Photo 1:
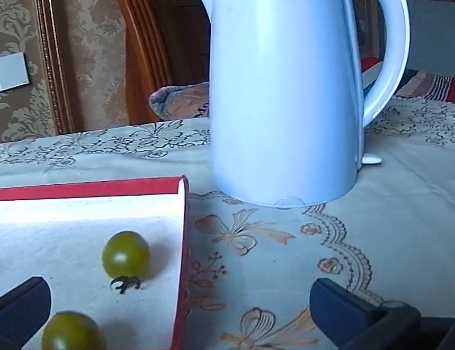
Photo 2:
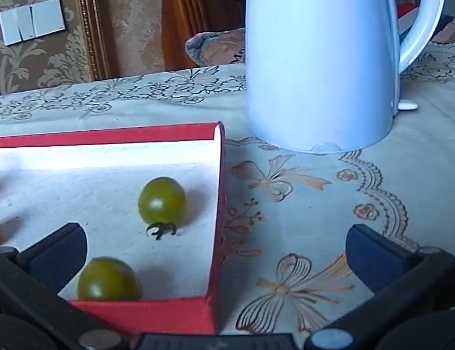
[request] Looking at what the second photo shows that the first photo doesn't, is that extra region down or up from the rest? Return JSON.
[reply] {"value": "down"}
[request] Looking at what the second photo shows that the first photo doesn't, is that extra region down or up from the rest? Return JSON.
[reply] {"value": "down"}
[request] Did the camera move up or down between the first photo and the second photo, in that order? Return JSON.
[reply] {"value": "down"}
